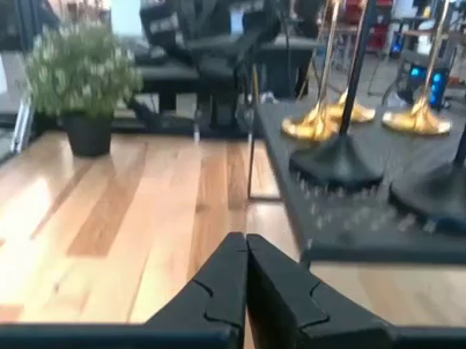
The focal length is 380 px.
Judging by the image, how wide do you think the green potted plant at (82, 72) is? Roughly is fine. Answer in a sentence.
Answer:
My estimate is 155 millimetres.
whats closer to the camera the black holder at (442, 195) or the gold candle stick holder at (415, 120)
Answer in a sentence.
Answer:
The nearer one is the black holder.
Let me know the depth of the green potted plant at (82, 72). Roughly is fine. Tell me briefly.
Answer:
Around 552 millimetres.
